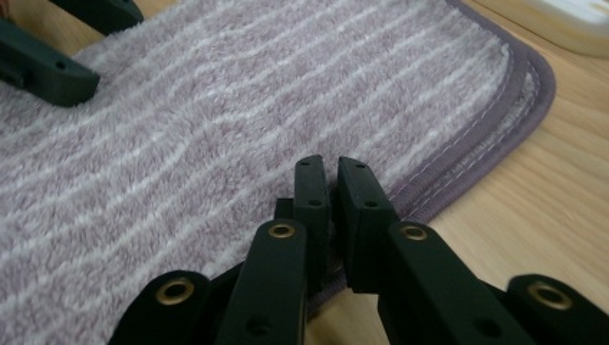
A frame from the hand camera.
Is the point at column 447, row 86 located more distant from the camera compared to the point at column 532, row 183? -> Yep.
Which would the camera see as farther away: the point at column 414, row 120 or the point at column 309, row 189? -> point at column 414, row 120
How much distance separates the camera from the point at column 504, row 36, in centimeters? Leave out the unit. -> 15.3
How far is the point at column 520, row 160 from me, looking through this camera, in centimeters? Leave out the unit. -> 12.8
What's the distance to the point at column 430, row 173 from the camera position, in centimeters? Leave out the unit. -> 12.2
